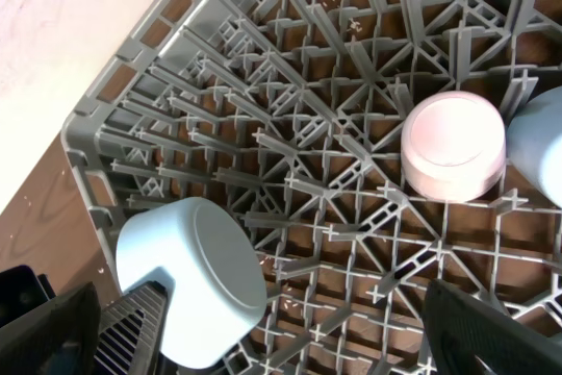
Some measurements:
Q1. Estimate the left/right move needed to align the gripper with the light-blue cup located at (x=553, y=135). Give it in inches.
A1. 6 inches to the right

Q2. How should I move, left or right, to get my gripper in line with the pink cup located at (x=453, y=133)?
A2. right

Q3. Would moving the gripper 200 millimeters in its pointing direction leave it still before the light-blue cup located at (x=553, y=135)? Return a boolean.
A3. false

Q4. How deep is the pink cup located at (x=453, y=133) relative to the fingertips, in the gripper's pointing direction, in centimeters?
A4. 13 centimeters

